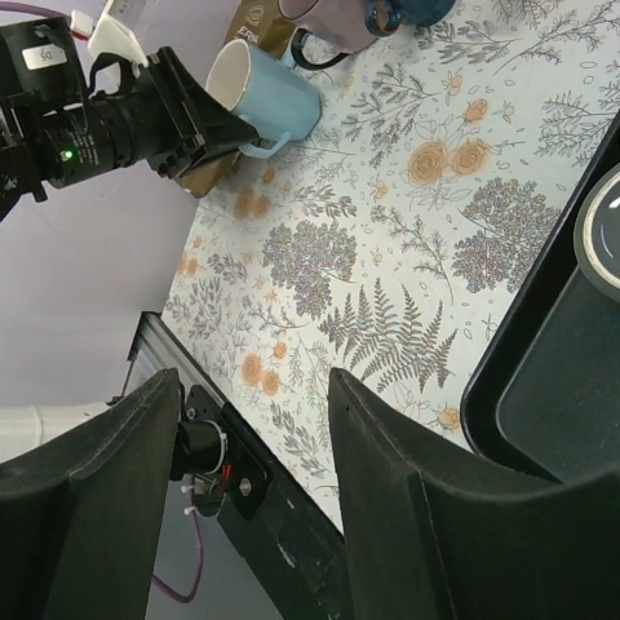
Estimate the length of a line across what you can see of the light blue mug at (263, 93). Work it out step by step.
True size ≈ 11.5 cm
Endpoints: (234, 41), (290, 140)
Size in pixels = √((290 - 234)² + (140 - 41)²) = 114 px
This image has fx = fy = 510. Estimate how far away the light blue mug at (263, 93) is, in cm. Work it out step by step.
Depth = focal length · true size / size in pixels = 510 · 11.5 / 114 = 51.4 cm
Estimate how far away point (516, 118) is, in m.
0.386
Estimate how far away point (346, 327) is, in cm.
49.9
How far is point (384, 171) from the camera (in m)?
0.484
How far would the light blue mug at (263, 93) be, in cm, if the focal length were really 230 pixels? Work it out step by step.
Depth = focal length · true size / size in pixels = 230 · 11.5 / 114 = 23.2 cm
